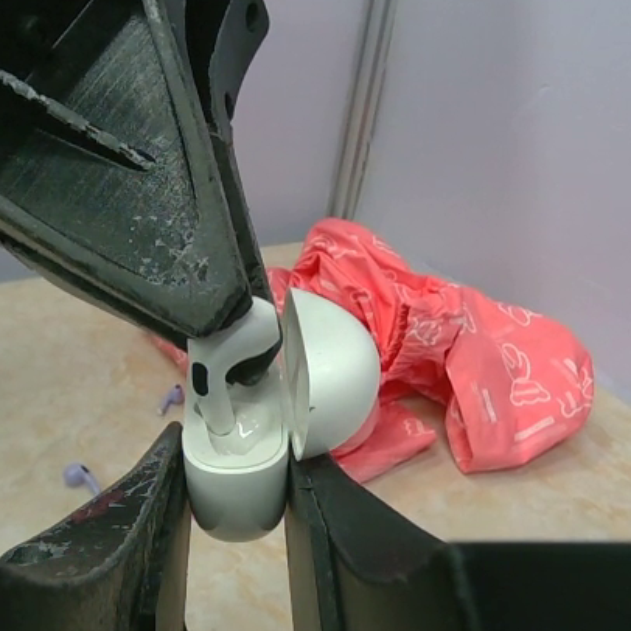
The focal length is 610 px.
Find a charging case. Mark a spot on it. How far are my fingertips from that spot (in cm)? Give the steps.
Where the fingertips would meet: pixel (245, 437), depth ≈ 14.9 cm
Charging case: pixel (311, 404), depth ≈ 10.6 cm
Forward = object depth − fingertip depth = 10.6 − 14.9 = -4.3 cm
Right of the fingertips ≈ 1.2 cm
Down from the fingertips ≈ -1.1 cm
Total distance = √(forward² + right² + down²) = √((-4.3)² + 1.2² + (-1.1)²) = 4.6 cm
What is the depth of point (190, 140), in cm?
11.0
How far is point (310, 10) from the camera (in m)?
0.761
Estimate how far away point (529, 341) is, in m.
0.553
